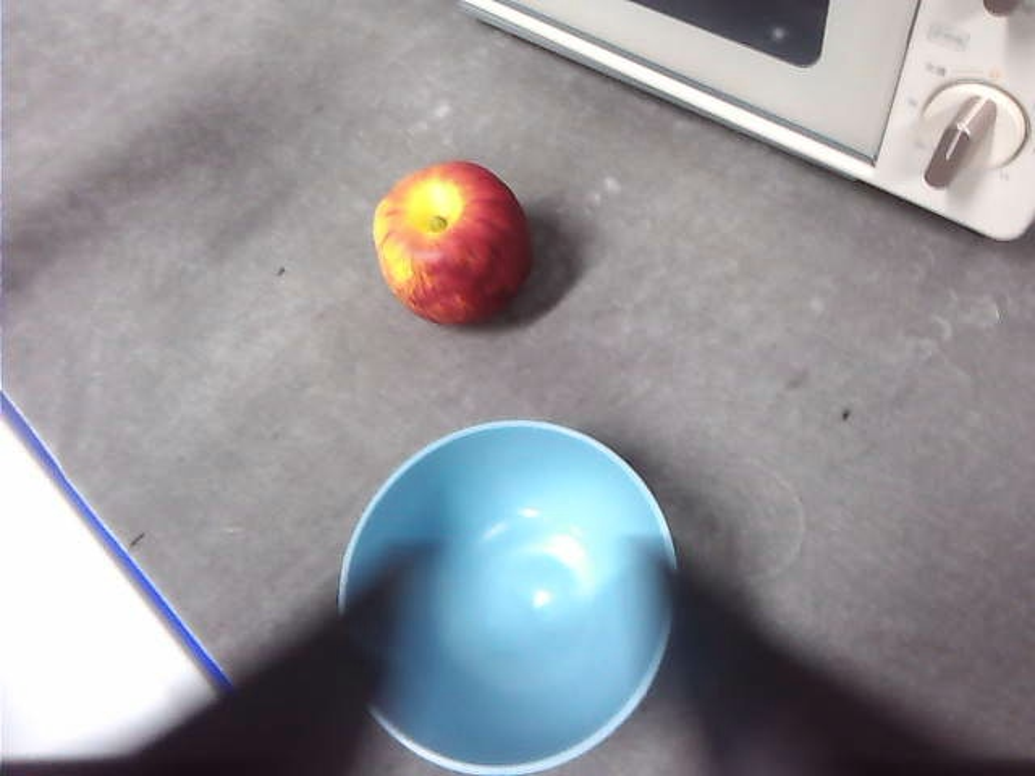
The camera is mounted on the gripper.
* **the apple at <450, 227> width:** 7.0 centimetres
* **the bowl at <523, 650> z distance from camera:** 28.3 centimetres
